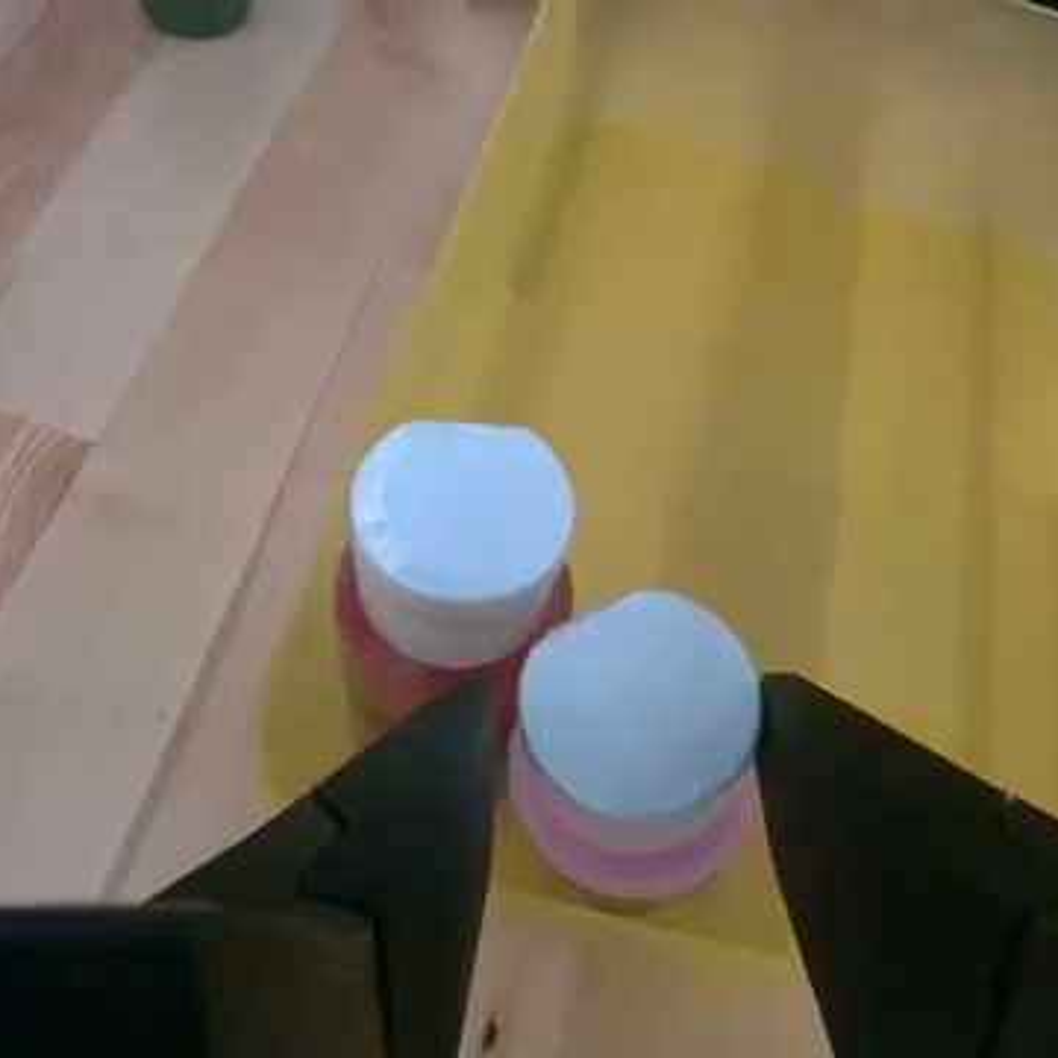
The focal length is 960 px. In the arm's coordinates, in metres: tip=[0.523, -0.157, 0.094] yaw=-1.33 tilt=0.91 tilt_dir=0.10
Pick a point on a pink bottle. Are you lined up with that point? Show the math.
Pink bottle: at (633, 747)
Going straight down, the gripper lands at: (646, 704)
Error right in the image ~ -0.003 m
Error up in the image ~ -0.008 m
Image right, in the arm's axes = (cos(yaw), sin(yaw)) = (cos(-1.33), sin(-1.33)) = (0.238, -0.971)
Image up, in the arm's axes = (-sin(yaw), cos(yaw)) = (0.971, 0.238)
Move = error right * image right + error up * image up = -0.003 * (0.238, -0.971) + (-0.008) * (0.971, 0.238) = (-0.008, 0.001) m
Target = tip + move = (0.523, -0.157) + (-0.008, 0.001) = (0.515, -0.156) m
Distance to move = sqrt((-0.008)**2 + 0.001**2) = 0.008 m
Lined up (within 0.02 m)? 0.008 < 0.02, so yes
